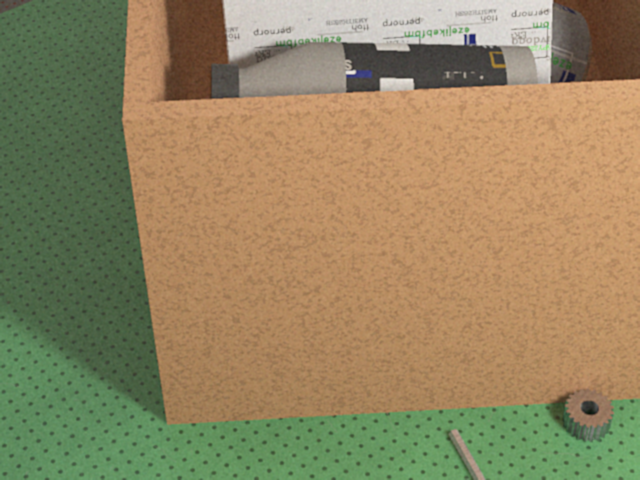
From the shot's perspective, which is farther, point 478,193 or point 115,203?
point 115,203

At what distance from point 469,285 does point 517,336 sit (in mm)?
50

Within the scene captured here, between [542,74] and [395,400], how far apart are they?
18.9cm

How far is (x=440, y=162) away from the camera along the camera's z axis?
0.614 meters

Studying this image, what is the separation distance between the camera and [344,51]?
0.662 m

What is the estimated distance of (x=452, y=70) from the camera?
66.1 cm

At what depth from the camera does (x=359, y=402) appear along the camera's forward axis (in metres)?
0.741

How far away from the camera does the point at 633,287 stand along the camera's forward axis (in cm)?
68.6

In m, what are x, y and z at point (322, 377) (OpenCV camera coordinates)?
(0.001, 0.072, 0.723)

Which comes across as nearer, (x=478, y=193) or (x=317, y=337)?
(x=478, y=193)

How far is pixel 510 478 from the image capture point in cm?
72.0

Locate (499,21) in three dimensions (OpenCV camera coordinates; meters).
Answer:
(0.090, -0.110, 0.697)

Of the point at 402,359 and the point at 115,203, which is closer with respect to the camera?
the point at 402,359

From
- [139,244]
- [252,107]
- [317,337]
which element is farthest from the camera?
[139,244]

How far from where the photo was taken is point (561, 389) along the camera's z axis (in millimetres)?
744

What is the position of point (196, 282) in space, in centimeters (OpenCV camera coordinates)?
(-5.9, 2.0, 66.2)

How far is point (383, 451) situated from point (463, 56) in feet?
0.702

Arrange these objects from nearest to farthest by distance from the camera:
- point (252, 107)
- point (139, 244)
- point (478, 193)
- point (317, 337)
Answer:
point (252, 107) < point (478, 193) < point (317, 337) < point (139, 244)

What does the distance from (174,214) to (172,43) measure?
0.186 m

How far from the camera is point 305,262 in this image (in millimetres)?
656

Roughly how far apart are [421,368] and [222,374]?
0.104 meters

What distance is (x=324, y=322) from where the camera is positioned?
69.0 centimetres

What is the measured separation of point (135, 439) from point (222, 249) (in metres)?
0.147
